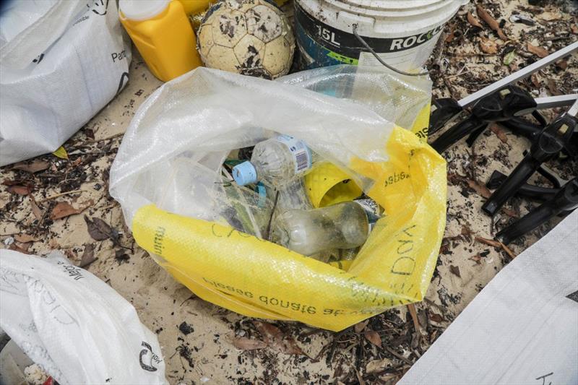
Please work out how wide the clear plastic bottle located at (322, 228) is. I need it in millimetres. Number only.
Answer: 74
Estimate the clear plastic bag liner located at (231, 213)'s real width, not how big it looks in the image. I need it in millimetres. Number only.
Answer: 538
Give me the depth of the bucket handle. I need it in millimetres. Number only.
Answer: 1015
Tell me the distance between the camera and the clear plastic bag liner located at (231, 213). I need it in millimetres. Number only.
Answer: 1010
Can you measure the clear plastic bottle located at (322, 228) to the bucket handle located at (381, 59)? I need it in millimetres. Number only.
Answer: 307
